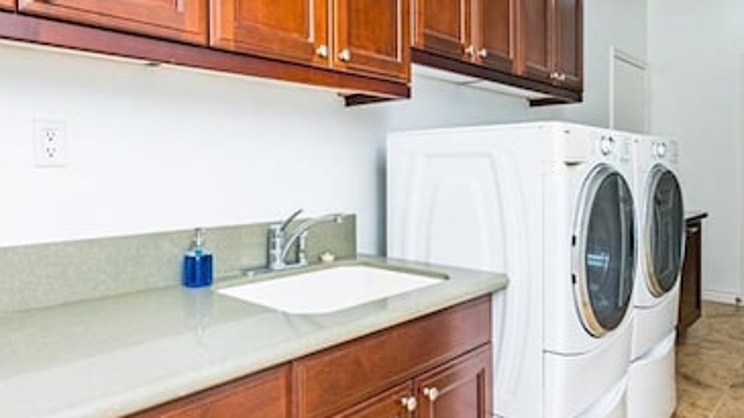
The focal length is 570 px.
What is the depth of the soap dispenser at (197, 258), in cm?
160.3
